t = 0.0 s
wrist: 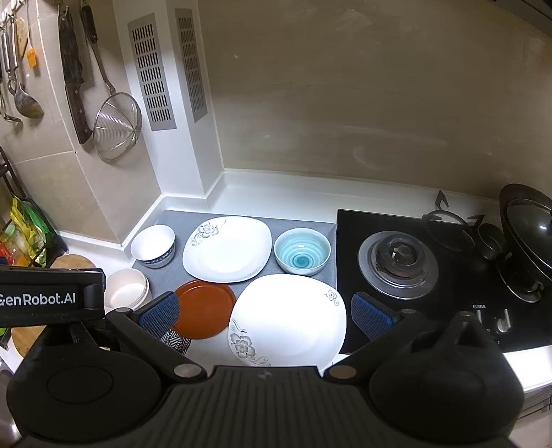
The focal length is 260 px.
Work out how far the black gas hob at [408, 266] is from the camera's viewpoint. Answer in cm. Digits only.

50.7

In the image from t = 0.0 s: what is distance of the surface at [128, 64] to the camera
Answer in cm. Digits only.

46.5

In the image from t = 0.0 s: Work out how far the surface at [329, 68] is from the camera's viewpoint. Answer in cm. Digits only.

54.4

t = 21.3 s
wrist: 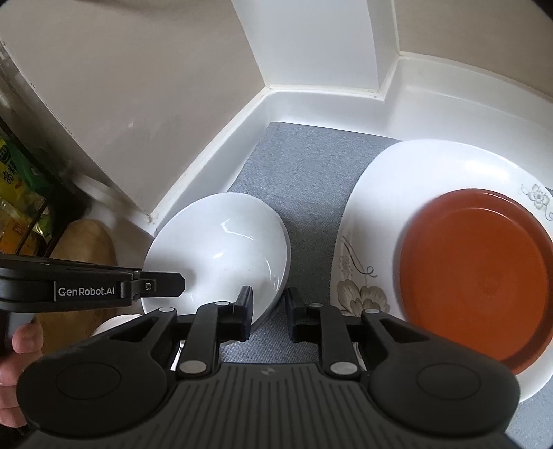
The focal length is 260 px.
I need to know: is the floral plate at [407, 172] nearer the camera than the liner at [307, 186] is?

Yep.

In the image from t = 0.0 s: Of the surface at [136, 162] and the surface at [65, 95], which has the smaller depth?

surface at [65, 95]

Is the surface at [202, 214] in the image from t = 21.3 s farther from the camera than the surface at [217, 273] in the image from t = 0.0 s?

Nope.

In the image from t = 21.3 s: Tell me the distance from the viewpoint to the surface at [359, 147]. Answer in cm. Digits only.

24.4

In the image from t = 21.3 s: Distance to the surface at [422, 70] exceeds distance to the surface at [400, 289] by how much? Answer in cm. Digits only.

11.2

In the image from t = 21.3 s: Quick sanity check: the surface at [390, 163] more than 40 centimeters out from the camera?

Nope.

